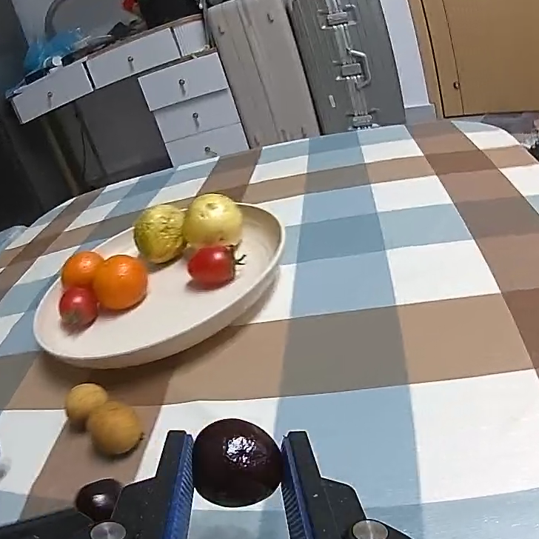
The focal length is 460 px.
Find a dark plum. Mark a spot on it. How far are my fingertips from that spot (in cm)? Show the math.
Where the fingertips would meet: pixel (239, 461), depth ≈ 12.9 cm
Dark plum: pixel (238, 463), depth ≈ 11.2 cm
Ahead = object depth − fingertip depth = 11.2 − 12.9 = -1.7 cm
Right of the fingertips ≈ 0.0 cm
Down from the fingertips ≈ -0.4 cm
Distance = √(ahead² + right² + down²) = √((-1.7)² + 0.0² + (-0.4)²) = 1.7 cm
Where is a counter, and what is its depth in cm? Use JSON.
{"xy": [474, 343], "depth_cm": 21.2}
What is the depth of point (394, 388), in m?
0.208
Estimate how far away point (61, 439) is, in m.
0.247
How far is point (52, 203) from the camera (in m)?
2.032
